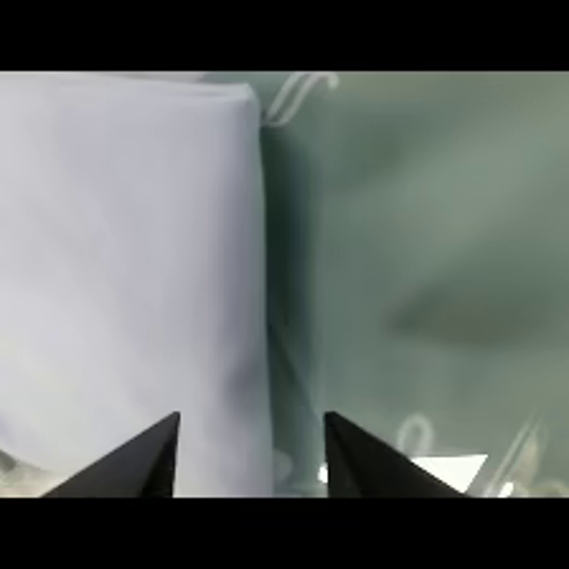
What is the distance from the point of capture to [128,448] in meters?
0.158

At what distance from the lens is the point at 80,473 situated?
14.2 cm

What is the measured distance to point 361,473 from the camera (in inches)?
6.07

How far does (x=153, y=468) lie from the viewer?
156 mm

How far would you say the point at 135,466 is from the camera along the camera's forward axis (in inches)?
5.81

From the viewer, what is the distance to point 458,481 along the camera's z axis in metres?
0.183

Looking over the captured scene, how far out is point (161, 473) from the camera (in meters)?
0.165
